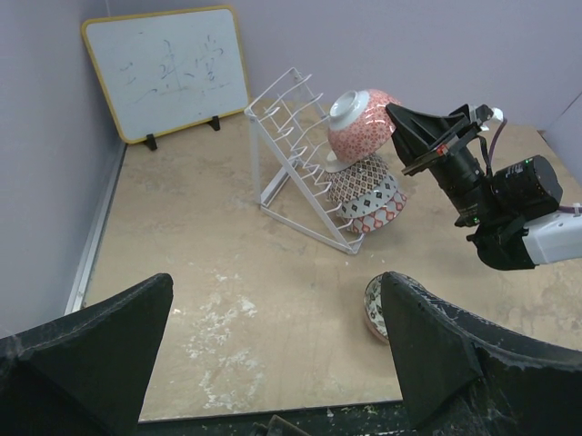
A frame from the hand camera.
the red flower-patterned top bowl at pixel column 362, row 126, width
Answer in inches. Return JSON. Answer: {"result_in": 3.3}
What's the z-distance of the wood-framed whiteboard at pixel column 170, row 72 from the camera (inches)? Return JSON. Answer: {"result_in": 26.9}
